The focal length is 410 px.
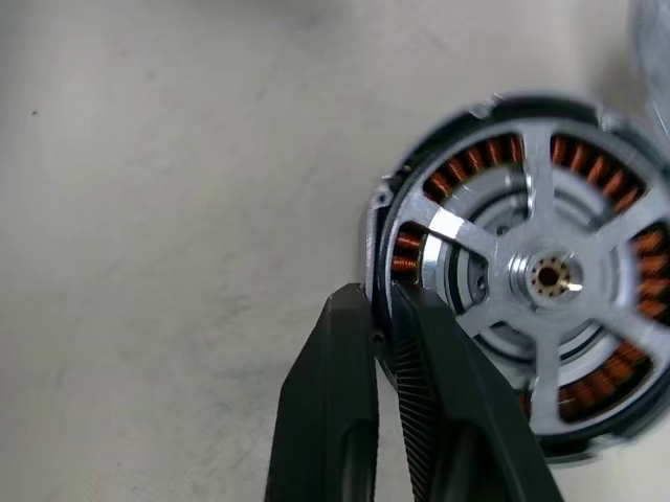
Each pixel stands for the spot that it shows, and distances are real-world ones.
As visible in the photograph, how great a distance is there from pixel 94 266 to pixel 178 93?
0.163ft

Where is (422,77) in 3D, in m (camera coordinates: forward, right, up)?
(0.130, 0.031, 0.056)

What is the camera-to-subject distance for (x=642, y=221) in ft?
0.316

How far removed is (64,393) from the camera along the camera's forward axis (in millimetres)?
98

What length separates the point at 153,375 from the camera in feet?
0.340

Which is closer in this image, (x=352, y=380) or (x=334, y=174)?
(x=352, y=380)

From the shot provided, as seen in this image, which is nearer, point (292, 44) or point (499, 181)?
point (499, 181)

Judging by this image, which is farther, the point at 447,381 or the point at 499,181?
the point at 499,181

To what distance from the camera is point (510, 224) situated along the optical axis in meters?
0.099

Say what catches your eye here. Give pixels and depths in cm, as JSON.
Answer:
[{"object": "spoked rotor", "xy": [551, 277], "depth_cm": 9.5}, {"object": "motor housing", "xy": [461, 168], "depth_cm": 9.9}]

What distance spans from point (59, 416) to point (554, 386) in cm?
11.6

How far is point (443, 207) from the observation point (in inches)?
3.86

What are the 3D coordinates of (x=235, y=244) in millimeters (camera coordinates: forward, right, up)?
(111, -24, 3)

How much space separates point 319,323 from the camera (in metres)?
0.080

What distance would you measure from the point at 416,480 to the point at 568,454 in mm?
48

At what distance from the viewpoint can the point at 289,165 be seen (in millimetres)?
116

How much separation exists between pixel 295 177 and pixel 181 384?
0.062 meters

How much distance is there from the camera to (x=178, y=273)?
0.351 ft
